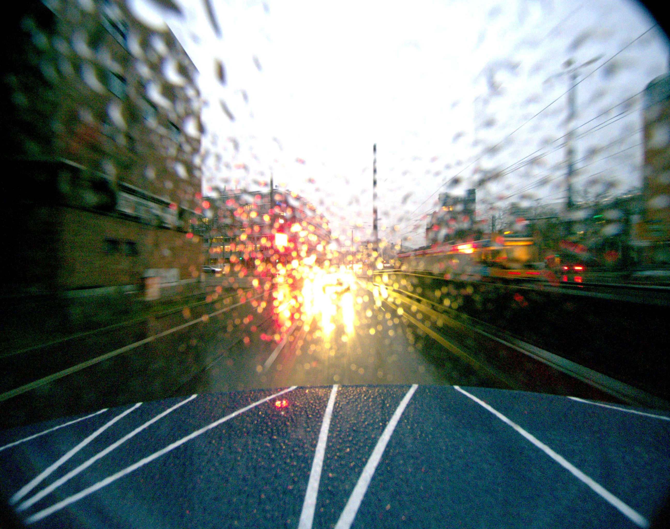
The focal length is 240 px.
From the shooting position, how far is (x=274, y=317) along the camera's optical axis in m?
7.95

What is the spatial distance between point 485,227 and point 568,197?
195ft

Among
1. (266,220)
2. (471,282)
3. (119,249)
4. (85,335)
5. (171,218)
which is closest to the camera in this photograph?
(85,335)

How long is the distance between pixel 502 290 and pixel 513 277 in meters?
0.94

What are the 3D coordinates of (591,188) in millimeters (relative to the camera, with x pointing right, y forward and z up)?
(54480, 50150, 16703)

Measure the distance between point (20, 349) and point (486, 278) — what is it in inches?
749

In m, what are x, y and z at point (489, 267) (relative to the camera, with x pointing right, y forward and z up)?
(9.44, 14.48, -0.02)

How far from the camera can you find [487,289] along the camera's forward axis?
567 inches

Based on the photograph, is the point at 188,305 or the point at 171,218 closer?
the point at 188,305

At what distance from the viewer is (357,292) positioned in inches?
544

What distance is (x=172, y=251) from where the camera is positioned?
18463 mm

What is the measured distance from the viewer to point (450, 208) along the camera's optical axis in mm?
74190

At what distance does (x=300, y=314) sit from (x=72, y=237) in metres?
12.3

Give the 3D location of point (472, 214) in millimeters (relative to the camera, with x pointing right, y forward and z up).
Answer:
(38136, 65701, 14635)

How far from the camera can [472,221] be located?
218ft

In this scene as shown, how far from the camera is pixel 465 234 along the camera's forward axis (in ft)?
224

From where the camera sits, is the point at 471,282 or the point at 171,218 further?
the point at 171,218

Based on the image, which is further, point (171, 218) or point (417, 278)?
point (171, 218)

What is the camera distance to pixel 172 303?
36.3ft

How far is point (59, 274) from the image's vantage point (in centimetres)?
1085

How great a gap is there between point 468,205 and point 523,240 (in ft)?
210

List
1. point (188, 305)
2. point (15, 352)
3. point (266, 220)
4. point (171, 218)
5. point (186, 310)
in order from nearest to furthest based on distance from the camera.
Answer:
point (15, 352) → point (186, 310) → point (188, 305) → point (171, 218) → point (266, 220)

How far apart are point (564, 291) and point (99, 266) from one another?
2493 cm
